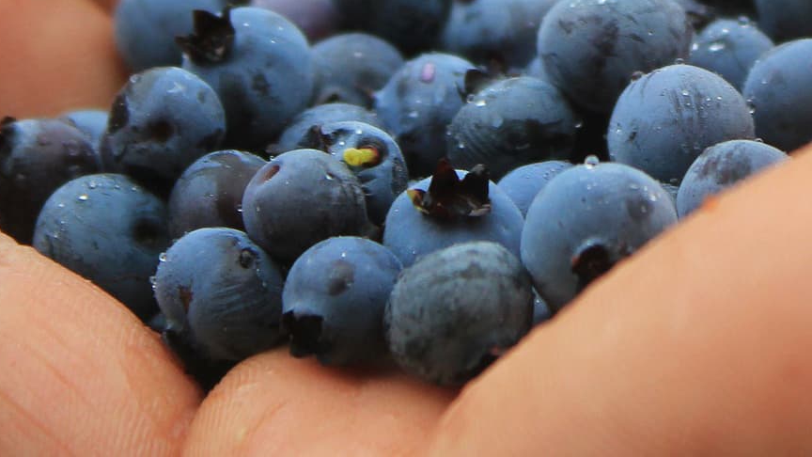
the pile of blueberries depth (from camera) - 0.171 m
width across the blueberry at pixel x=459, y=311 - 0.010 m
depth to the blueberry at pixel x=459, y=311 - 0.137 m
